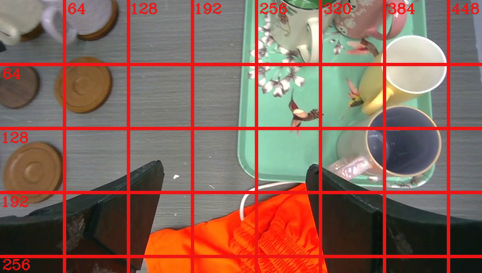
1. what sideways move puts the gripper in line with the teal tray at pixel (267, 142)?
right: 5.3 centimeters
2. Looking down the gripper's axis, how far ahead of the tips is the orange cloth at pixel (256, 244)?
2.2 centimeters
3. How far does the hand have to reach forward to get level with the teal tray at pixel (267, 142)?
18.1 centimeters
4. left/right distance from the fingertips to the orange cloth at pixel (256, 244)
right: 2.8 centimeters
